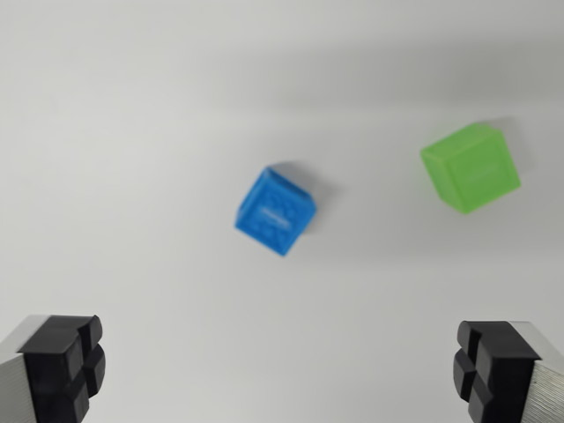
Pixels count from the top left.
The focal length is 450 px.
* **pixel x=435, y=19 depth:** 394 mm.
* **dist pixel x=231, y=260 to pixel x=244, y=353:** 108 mm.
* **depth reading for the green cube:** 378 mm.
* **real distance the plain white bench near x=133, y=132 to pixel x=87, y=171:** 58 mm.
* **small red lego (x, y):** Not in this picture.
